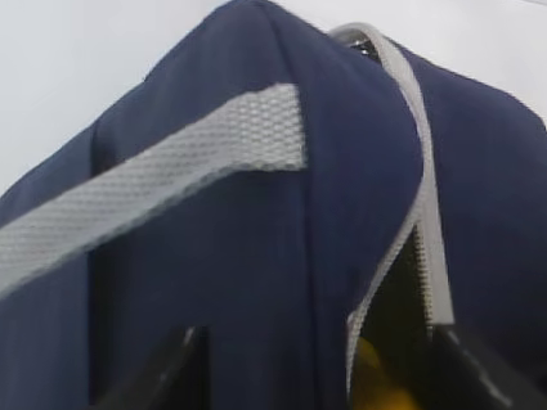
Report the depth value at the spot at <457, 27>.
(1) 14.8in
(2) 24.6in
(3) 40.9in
2

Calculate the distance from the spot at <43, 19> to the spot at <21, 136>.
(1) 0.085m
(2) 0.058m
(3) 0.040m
1

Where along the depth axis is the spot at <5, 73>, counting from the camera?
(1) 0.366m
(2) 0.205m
1

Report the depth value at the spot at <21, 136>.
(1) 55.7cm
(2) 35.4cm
2

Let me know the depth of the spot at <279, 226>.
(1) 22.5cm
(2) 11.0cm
2

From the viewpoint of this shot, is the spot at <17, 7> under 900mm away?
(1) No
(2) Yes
2

